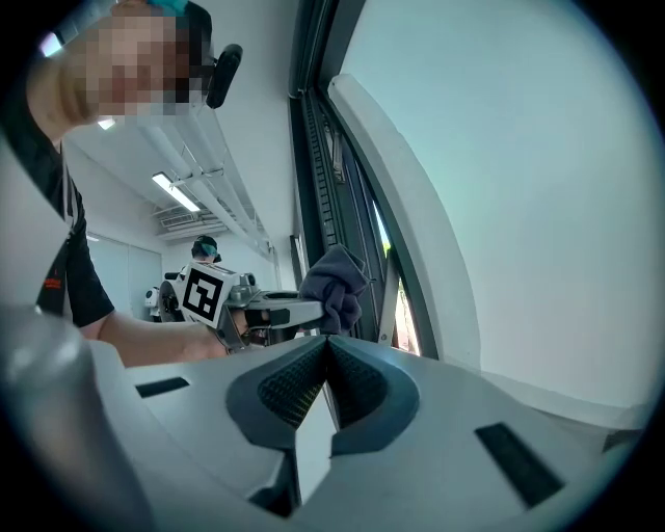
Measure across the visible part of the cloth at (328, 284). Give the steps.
Real size ~ 8.8 cm
Opposite edges: (310, 268), (360, 314)
Size in the image = sqrt((360 - 310)**2 + (314 - 268)**2) = 68 px
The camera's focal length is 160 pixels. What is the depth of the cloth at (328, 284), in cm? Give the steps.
Distance from the camera = focal length * real size / size in the image = 160 * 8.8 / 68 = 20.7 cm
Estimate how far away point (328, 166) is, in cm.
24.9
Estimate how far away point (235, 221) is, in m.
1.511
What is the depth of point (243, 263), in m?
2.613
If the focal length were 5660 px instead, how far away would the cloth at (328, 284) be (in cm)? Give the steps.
Distance from the camera = focal length * real size / size in the image = 5660 * 8.8 / 68 = 732.5 cm
